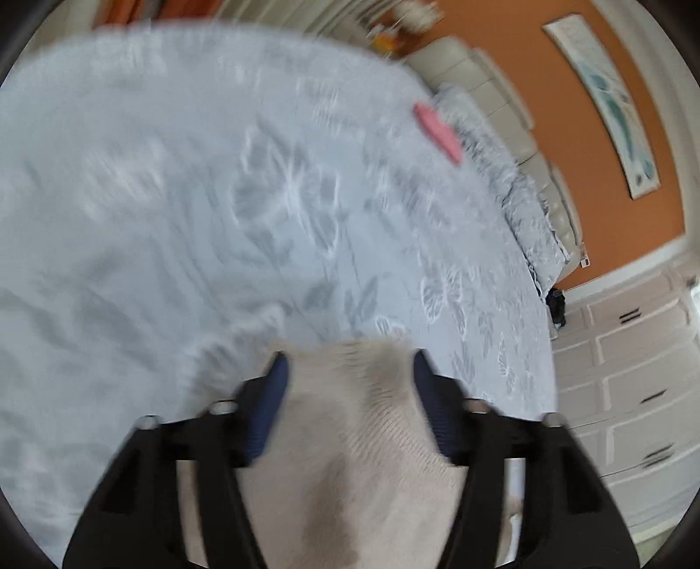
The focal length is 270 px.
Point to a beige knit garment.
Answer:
[363,429]

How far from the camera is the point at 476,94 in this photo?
1.15m

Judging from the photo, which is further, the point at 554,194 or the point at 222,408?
the point at 554,194

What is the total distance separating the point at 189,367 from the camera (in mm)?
129

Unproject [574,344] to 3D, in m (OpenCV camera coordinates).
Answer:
(1.893, 0.501, 1.632)

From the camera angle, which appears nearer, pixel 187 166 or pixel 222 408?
pixel 222 408

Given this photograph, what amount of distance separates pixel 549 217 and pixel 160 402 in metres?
1.97

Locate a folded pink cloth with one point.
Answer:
[440,134]

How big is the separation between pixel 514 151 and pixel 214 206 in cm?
173.5

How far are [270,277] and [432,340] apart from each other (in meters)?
0.21

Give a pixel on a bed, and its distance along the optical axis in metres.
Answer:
(183, 184), 0.157 metres

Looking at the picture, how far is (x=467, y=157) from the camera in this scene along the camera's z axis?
1.04m

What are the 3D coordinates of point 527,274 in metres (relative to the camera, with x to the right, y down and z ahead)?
(0.910, -0.053, 1.153)

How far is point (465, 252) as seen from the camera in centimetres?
50.6

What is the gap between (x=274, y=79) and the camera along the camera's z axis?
27.4 centimetres

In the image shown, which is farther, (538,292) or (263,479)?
(538,292)

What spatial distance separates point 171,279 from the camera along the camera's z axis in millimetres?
137

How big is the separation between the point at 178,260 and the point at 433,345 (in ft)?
0.92

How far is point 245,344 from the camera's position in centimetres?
15.9

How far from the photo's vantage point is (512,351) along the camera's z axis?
549 mm
